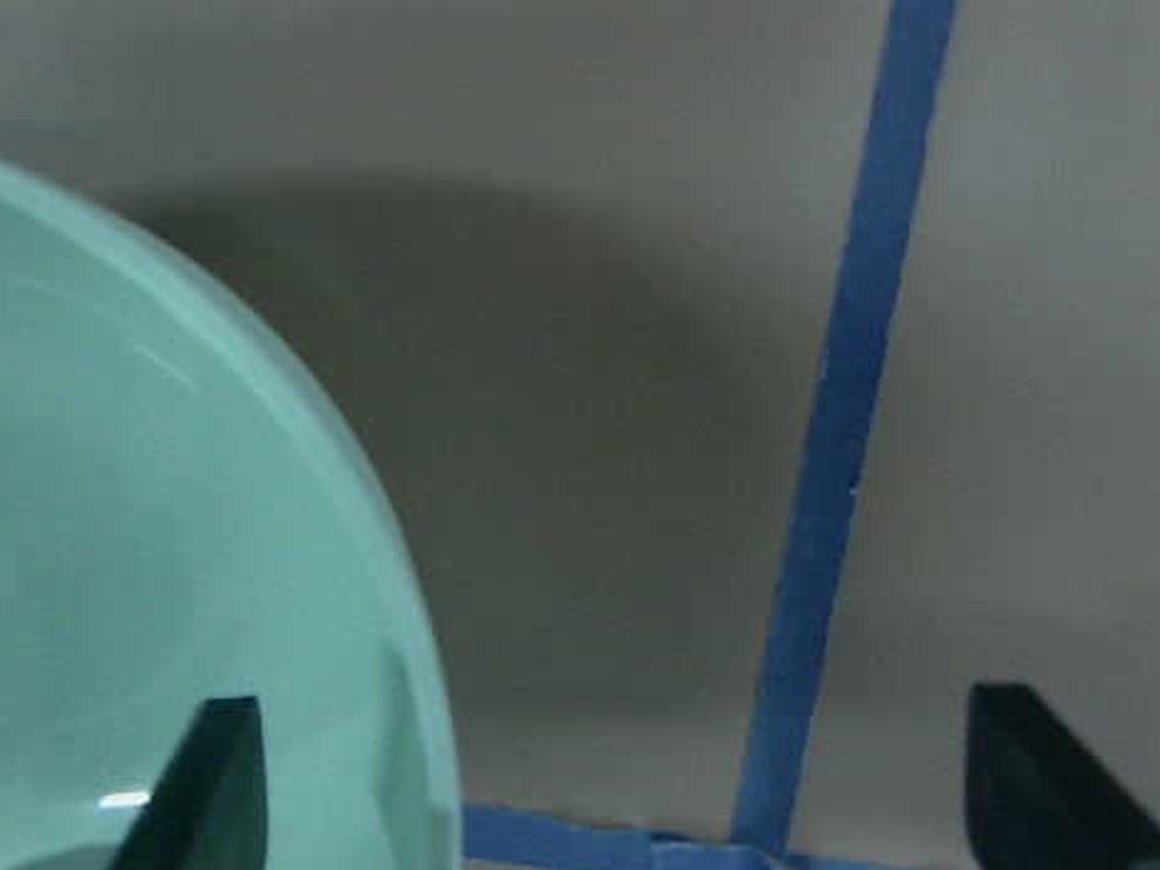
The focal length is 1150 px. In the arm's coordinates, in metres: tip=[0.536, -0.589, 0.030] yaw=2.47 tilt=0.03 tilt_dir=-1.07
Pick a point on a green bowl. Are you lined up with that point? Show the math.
Green bowl: at (45, 503)
Where the gripper would land: (600, 638)
Error right in the picture: about -0.085 m
Error up in the picture: about 0.027 m
Picture right, in the arm's axes = (cos(yaw), sin(yaw)) = (cos(2.47), sin(2.47)) = (-0.783, 0.622)
Picture up, in the arm's axes = (-sin(yaw), cos(yaw)) = (-0.622, -0.783)
Move = error right * picture right + error up * picture up = -0.085 * (-0.783, 0.622) + 0.027 * (-0.622, -0.783) = (0.050, -0.074) m
New position = tip + move = (0.536, -0.589) + (0.050, -0.074) = (0.586, -0.663) m
Distance to move = sqrt(0.050^2 + (-0.074)^2) = 0.089 m
Lined up (within 0.02 m)? 0.089 >= 0.02, so no
